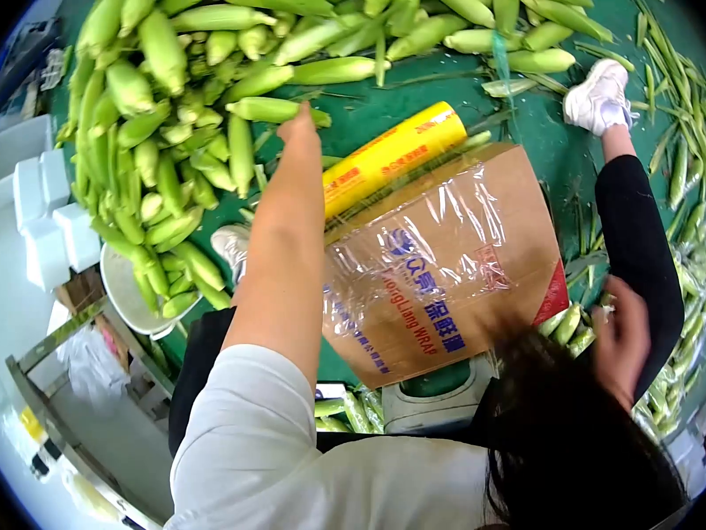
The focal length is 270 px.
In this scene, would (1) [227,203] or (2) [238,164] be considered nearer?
(2) [238,164]

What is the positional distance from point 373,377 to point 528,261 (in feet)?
1.141

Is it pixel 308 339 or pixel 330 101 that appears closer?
pixel 308 339

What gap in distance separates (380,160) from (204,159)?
42.7 cm

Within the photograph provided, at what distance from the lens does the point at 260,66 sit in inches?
17.41

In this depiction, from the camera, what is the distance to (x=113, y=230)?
0.569 metres

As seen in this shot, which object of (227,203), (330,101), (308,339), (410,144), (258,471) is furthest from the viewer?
(227,203)

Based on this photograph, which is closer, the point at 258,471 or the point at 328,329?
the point at 258,471

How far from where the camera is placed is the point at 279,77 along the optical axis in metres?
0.456

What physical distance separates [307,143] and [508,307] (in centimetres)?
42.6

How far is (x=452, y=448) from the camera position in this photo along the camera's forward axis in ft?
0.634

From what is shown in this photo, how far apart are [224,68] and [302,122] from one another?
19.7cm

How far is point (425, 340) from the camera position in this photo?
448 mm

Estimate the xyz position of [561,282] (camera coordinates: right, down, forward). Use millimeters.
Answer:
(346, 31, 352)

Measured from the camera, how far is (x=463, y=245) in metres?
0.370

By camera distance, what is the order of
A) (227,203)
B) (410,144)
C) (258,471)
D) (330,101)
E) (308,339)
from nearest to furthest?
(258,471), (308,339), (410,144), (330,101), (227,203)

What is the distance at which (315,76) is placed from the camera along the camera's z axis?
451 mm

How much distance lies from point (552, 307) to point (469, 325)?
15.9 centimetres

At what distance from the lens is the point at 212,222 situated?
677mm

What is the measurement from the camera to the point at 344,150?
54.7 cm

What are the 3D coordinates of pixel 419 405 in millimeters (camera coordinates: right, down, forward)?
(126, 268, 458)

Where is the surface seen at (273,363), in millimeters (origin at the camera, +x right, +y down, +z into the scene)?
(-56, 69, 176)

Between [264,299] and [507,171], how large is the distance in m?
0.334
